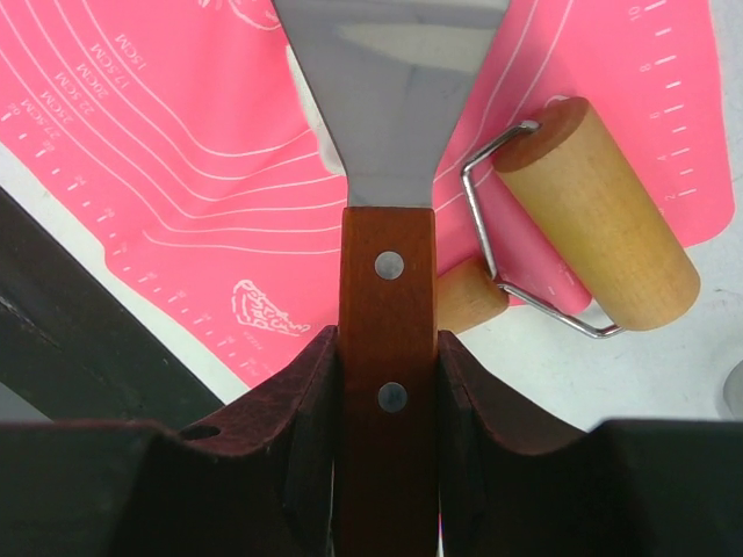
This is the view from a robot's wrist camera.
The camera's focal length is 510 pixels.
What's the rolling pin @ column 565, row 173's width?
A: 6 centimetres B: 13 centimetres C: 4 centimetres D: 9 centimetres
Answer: C
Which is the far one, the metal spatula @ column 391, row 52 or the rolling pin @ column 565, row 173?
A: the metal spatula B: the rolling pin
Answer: B
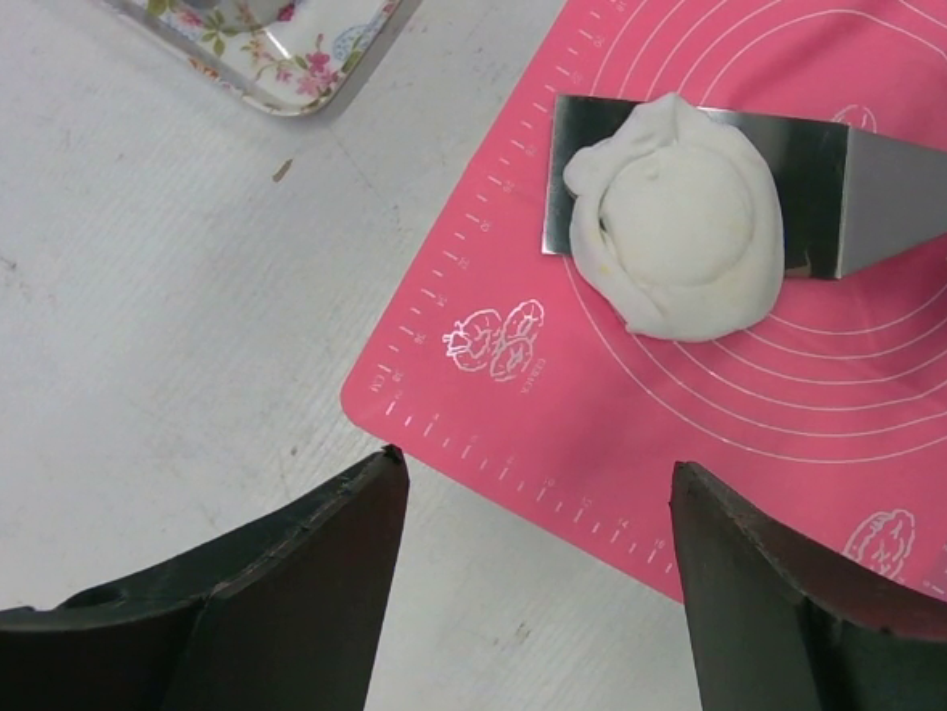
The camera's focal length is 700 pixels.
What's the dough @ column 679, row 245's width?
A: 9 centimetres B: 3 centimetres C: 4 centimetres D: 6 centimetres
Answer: A
